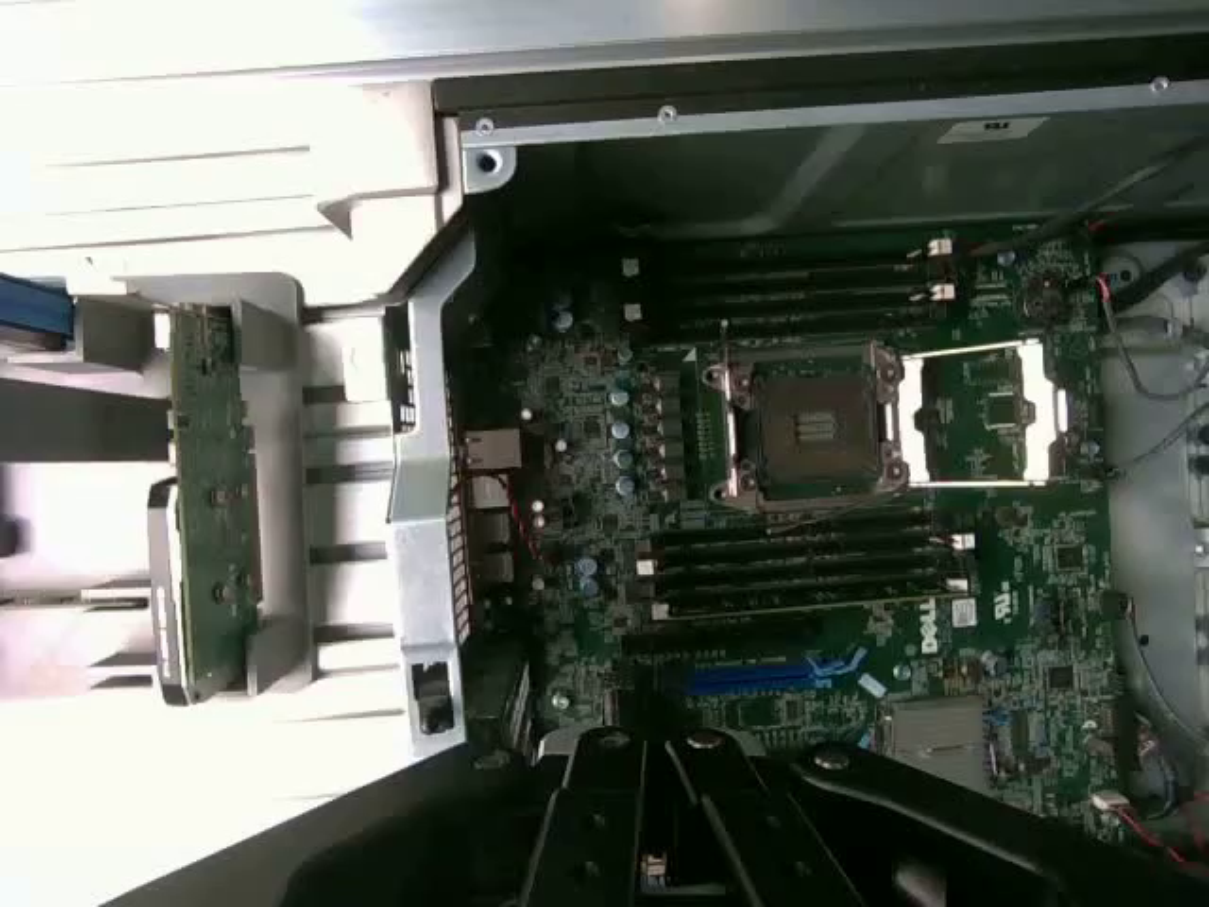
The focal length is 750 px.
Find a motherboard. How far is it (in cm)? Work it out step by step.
Position in the image: (786, 499)
Opposite edges: (770, 239), (795, 749)
Size in the image = √((795 − 770)² + (749 − 239)²) = 511 px
Actual size ≈ 24.4 cm
Distance = focal length × actual size ÷ size in the image = 750 × 24.4 ÷ 511 = 35.8 cm
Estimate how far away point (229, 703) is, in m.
0.37
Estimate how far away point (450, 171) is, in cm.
20.2
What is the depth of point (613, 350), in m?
0.35
